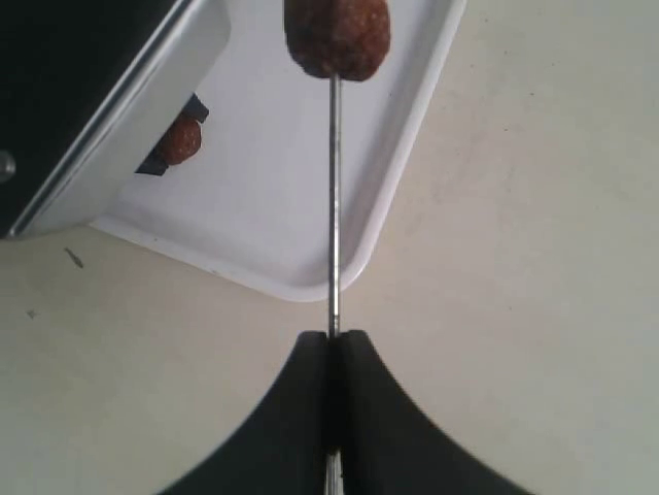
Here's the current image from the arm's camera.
How long would a straight line from the surface at column 188, row 249 to the surface at column 215, row 120 be?
Options: 4.7 inches | 2.6 inches | 8.5 inches
2.6 inches
the depth at the surface at column 321, row 131?
Options: 9.6 inches | 15.0 inches | 36.7 inches | 23.4 inches
9.6 inches
Out of the surface at column 495, row 92 and the surface at column 299, row 475, which one is the farther away?
Options: the surface at column 299, row 475 | the surface at column 495, row 92
the surface at column 495, row 92
Tell me which of the surface at column 215, row 120 and the surface at column 465, row 372 is more distant from the lens.
Options: the surface at column 465, row 372 | the surface at column 215, row 120
the surface at column 215, row 120
